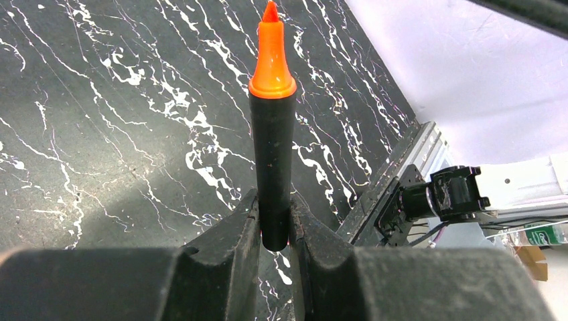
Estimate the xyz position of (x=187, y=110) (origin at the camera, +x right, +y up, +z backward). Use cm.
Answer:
(-10.9, 6.3, -34.4)

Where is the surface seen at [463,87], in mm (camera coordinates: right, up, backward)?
(411, 169, -637)

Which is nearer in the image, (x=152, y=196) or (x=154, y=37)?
(x=152, y=196)

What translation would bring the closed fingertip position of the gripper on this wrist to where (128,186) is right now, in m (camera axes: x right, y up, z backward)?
(-0.146, -0.006, -0.134)

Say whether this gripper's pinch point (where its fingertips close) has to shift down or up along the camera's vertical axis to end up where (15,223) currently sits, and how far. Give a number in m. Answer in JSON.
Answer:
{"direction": "down", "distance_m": 0.030}

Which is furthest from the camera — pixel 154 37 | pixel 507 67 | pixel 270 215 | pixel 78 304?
pixel 507 67

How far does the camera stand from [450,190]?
17.81 inches

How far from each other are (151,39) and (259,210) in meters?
0.312

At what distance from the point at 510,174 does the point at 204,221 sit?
1.363 ft

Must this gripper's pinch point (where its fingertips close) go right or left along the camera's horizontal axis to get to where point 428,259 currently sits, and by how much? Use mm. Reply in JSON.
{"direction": "right", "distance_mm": 20}

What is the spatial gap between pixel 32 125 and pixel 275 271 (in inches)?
11.33

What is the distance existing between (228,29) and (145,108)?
7.27 inches

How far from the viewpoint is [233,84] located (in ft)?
1.295

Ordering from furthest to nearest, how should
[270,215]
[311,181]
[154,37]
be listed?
1. [311,181]
2. [154,37]
3. [270,215]

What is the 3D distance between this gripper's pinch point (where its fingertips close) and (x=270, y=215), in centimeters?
3.0

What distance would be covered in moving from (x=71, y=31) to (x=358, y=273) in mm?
370

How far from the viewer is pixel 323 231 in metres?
0.094

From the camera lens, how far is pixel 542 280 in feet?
7.410

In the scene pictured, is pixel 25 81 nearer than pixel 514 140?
Yes

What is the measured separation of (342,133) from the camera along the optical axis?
505mm

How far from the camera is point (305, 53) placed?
50.7 centimetres

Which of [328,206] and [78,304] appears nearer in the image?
[78,304]

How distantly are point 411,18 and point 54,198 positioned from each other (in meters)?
0.699

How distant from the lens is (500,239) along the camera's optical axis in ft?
2.532

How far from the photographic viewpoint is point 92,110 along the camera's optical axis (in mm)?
283

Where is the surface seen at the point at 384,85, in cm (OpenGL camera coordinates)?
(23.4, 17.2, -64.3)

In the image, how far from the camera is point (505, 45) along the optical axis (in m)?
0.556
